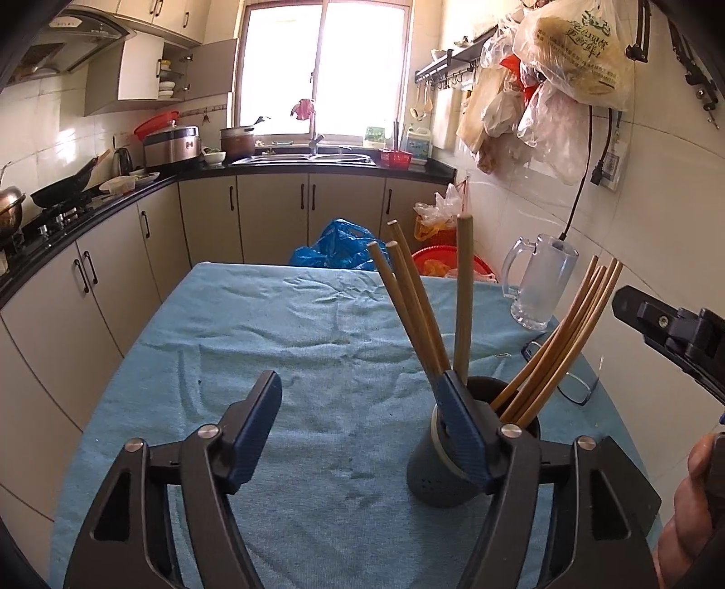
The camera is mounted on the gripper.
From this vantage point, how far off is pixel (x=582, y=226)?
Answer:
484 mm
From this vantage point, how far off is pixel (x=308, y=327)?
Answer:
371 mm
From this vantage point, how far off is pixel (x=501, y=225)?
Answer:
856 mm
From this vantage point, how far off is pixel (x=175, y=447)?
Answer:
65 mm
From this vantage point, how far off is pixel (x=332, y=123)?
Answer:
1569 mm
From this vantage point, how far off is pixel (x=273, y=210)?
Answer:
1290 mm
